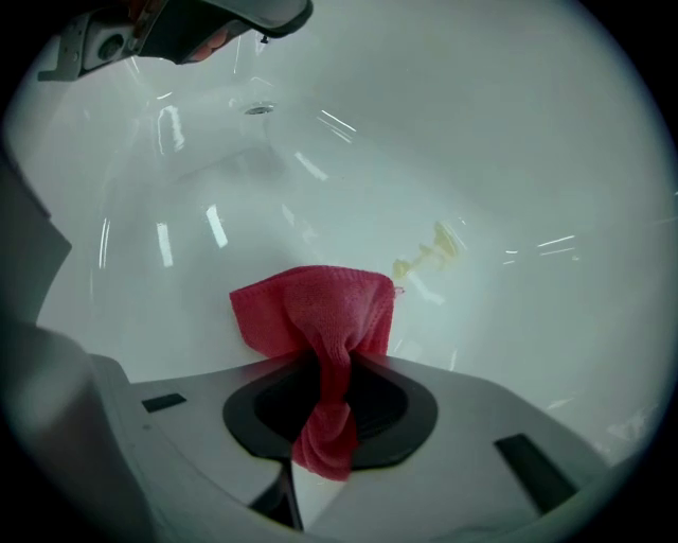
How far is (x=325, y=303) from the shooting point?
0.095m

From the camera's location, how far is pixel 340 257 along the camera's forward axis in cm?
16.5

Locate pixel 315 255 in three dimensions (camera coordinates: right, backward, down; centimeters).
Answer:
(-2.5, -16.3, -1.5)

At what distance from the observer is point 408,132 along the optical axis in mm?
199

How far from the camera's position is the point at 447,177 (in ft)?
0.647

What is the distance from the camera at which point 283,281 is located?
4.04 inches

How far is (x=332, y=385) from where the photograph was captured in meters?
0.092

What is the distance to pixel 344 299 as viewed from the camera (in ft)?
0.314

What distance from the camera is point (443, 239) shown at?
184 millimetres

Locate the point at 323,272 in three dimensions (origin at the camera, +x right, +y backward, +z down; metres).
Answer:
(-0.010, -0.100, 0.001)

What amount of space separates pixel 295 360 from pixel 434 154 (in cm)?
31.2

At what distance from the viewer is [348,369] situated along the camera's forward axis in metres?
0.089

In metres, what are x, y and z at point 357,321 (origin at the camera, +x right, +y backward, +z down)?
(0.011, -0.096, 0.032)

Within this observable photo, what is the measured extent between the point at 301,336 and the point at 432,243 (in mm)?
181
